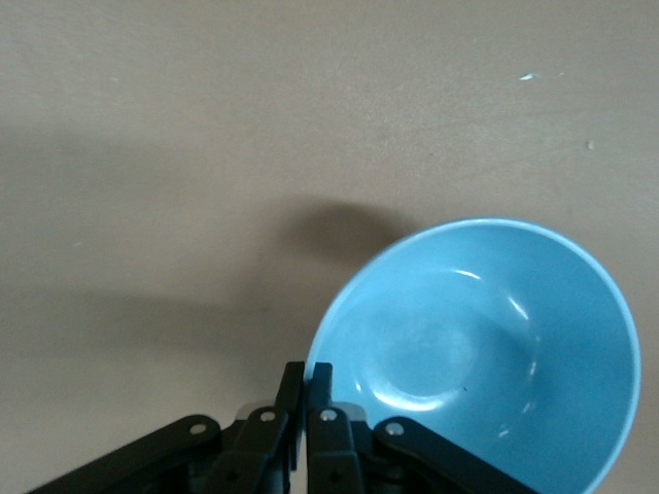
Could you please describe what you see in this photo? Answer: A shiny light blue bowl is at the lower right, with the black fingers of a gripper at its rim. Behind it is a plain greyish-beige surface with soft shadows and a few tiny specks.
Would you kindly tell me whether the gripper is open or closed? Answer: The gripper looks closed, or very nearly so, with its fingers close together at the tips.
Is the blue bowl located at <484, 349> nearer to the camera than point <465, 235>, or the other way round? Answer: Point <465, 235>
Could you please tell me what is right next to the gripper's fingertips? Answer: The rim of a blue bowl is right next to the gripper's fingertips.
